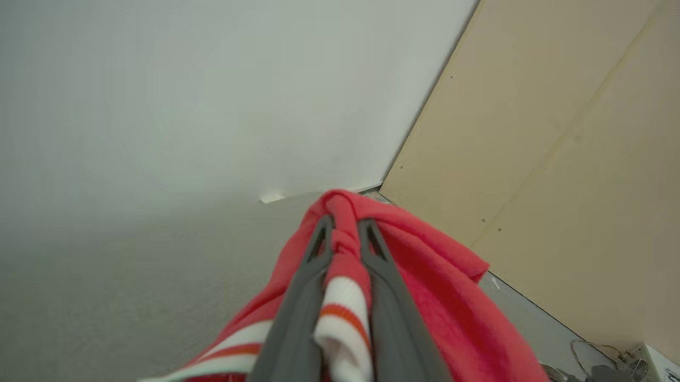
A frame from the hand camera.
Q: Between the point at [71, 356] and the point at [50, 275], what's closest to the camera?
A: the point at [71, 356]
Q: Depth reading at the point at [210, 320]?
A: approx. 308 mm
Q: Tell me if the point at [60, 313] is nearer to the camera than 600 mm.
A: yes
